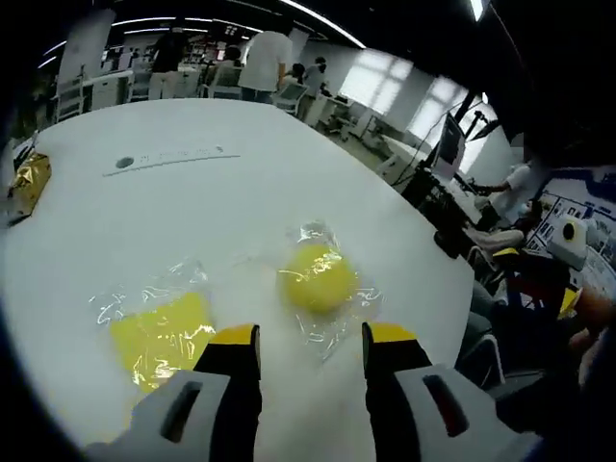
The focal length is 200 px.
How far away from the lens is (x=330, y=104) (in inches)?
155.06

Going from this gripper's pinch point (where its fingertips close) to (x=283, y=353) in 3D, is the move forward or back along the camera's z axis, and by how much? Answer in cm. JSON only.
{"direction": "forward", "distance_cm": 4.5}

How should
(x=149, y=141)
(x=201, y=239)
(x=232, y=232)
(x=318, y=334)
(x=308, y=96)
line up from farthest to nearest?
(x=308, y=96) > (x=149, y=141) > (x=232, y=232) > (x=201, y=239) > (x=318, y=334)

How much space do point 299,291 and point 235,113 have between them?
71.7 centimetres

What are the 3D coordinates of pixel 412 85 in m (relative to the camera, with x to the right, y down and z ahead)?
(2.406, -3.508, 3.494)

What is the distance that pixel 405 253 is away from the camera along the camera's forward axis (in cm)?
37.6

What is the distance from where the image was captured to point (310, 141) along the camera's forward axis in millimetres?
653

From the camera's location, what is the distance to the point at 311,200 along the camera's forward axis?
377mm

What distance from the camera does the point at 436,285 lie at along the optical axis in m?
0.343

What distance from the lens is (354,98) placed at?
14.773ft

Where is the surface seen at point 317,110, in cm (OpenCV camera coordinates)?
(10.2, -240.1, 352.0)

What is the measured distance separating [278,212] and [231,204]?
75 mm

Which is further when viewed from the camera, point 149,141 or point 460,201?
point 460,201

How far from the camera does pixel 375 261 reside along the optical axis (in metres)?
0.322

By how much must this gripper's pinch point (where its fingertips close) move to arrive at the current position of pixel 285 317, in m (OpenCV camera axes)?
(-0.025, 0.039, 0.075)

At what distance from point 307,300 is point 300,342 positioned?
0.044 m

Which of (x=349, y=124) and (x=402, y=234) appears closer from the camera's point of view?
(x=402, y=234)

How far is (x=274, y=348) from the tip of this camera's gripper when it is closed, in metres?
0.083

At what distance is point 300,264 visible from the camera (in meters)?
0.205

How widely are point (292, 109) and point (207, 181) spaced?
2.780 meters

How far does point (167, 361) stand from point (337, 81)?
6.316 m

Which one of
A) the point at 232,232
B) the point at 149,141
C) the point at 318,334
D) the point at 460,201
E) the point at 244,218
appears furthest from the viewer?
the point at 460,201

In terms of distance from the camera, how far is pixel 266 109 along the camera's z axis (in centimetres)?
81.9

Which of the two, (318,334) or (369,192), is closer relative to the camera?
(318,334)

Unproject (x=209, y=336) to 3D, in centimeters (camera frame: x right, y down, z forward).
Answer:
(-7.4, 7.6, 12.0)

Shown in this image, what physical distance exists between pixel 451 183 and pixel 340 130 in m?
4.079

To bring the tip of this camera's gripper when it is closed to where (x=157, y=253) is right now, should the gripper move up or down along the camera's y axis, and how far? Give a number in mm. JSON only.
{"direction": "up", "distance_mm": 26}
